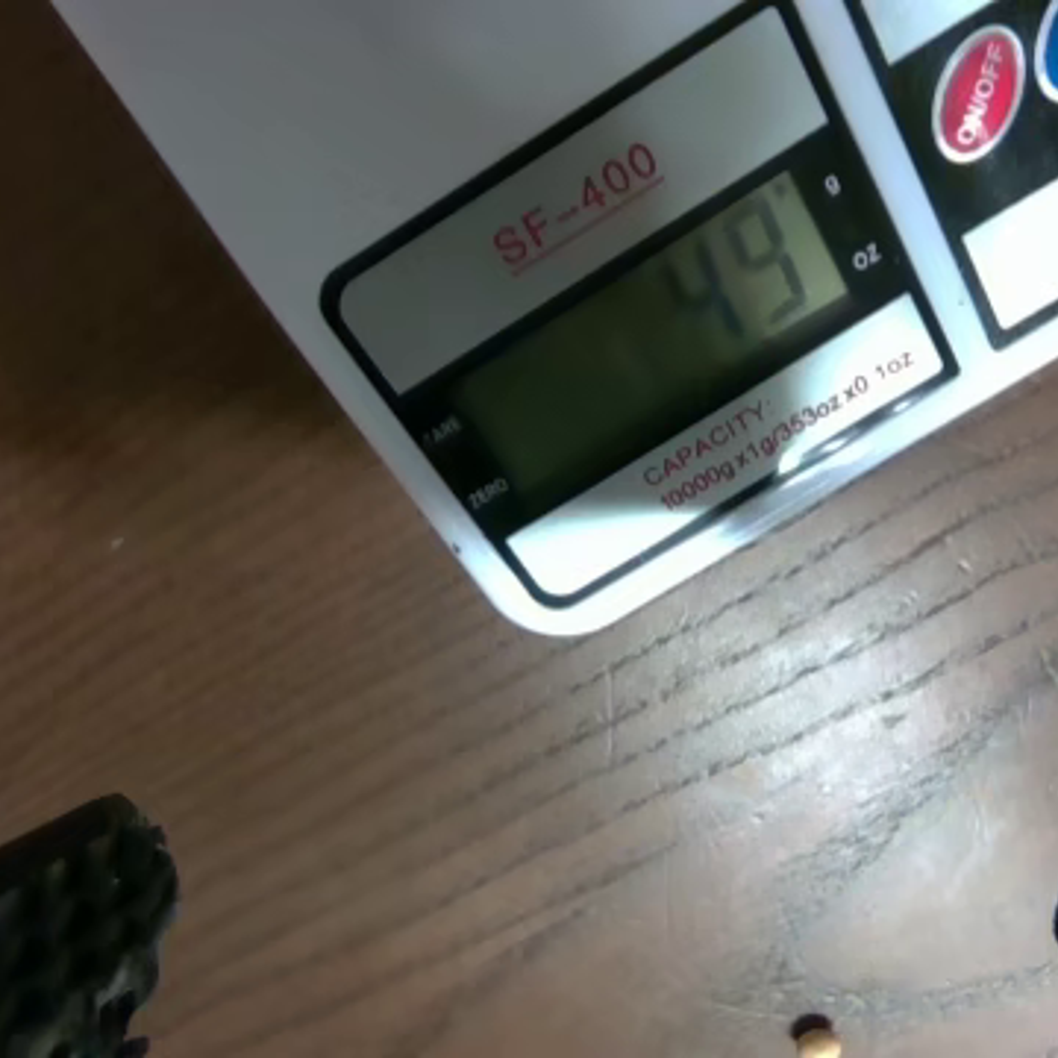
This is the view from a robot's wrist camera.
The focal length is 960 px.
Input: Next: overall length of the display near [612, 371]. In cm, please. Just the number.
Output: 5.2
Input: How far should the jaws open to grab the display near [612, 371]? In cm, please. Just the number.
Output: 2.1
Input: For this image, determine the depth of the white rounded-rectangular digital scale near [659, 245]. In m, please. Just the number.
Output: 0.122
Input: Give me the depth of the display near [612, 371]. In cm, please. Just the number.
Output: 12.8
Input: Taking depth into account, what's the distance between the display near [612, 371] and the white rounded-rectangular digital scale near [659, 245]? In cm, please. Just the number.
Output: 1.7
